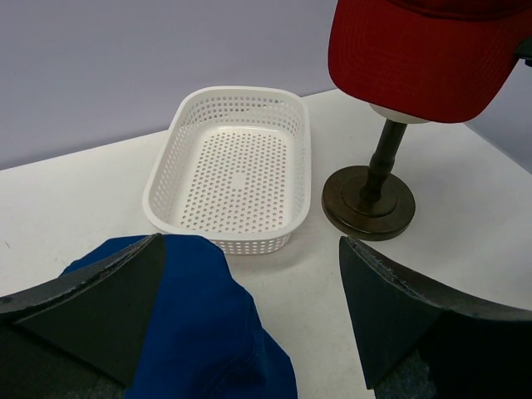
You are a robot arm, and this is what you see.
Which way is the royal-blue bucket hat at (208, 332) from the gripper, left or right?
left
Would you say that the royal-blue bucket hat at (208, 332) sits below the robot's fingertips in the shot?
yes
